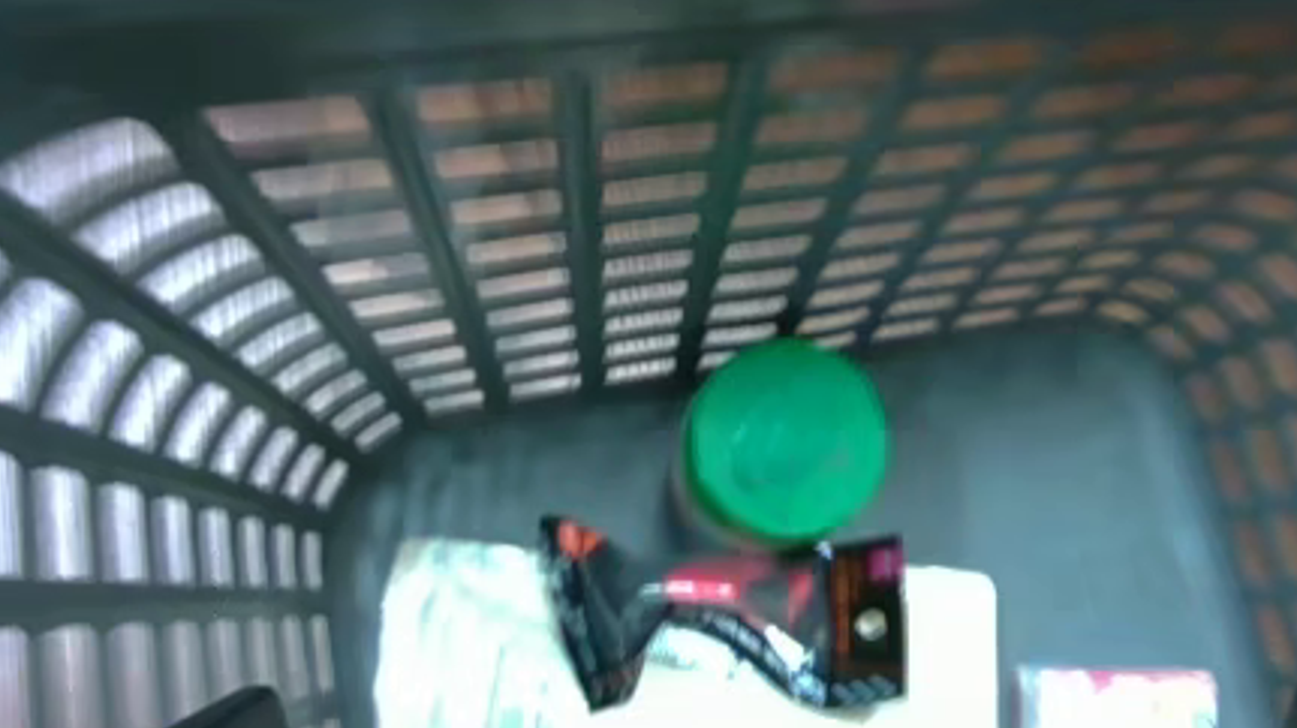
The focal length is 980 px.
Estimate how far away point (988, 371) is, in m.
0.422
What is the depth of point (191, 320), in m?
0.222
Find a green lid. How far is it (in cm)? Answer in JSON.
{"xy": [783, 443], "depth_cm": 31.6}
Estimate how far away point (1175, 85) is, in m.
0.249
